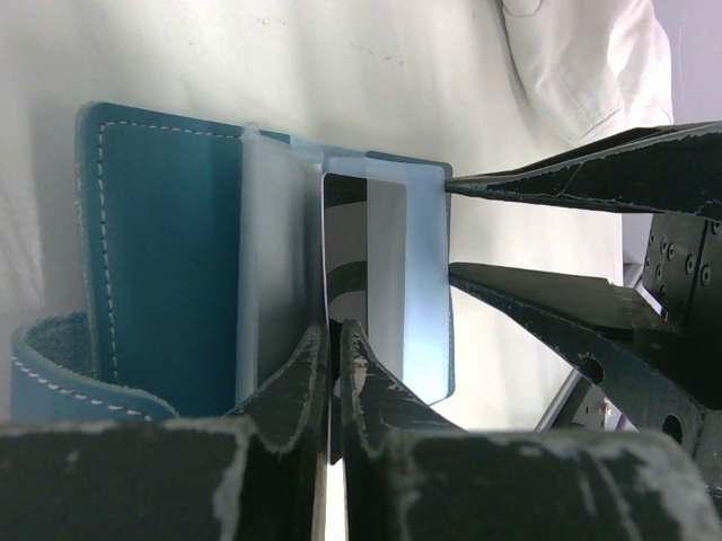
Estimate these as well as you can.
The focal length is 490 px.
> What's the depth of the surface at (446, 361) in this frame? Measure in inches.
8.3
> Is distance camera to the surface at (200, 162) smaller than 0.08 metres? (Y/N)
N
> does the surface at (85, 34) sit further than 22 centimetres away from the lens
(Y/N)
N
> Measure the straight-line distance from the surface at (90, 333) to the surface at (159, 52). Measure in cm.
6.7
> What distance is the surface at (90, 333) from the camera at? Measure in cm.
10.0
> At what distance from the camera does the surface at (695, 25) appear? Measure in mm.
460
